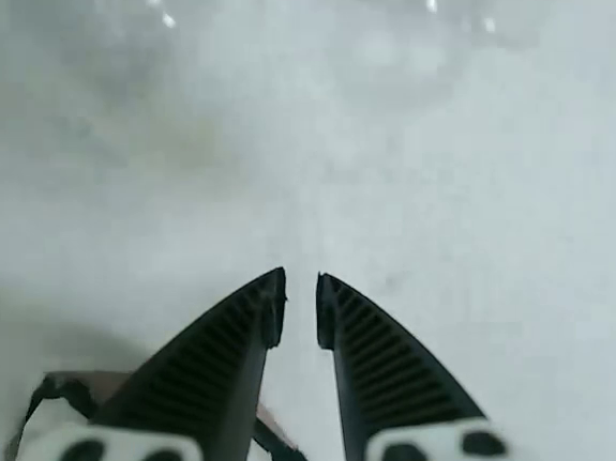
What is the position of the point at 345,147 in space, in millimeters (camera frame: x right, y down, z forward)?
(13, -29, 168)

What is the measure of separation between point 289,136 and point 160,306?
84 mm

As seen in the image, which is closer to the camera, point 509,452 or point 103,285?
point 509,452

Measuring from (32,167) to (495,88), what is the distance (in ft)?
0.52

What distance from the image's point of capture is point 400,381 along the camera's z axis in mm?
94

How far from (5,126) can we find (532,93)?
17.6 centimetres

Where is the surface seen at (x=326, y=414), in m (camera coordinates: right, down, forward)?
(0.008, 0.083, 0.216)

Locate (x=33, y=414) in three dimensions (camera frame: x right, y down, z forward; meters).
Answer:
(-0.112, 0.075, 0.200)

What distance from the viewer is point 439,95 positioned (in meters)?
0.16

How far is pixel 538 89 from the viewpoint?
15.9 cm

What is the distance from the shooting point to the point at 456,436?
0.08m

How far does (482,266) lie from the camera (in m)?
0.18

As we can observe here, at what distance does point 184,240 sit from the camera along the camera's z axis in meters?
0.18

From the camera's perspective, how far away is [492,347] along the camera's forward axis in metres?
0.20

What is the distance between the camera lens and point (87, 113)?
0.540 ft

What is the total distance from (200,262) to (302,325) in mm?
49

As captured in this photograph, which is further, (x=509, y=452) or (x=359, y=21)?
(x=359, y=21)

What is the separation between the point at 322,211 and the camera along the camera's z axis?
178 millimetres

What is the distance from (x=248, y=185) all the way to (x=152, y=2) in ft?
0.21

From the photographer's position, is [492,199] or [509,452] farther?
[492,199]

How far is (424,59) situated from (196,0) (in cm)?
7.4
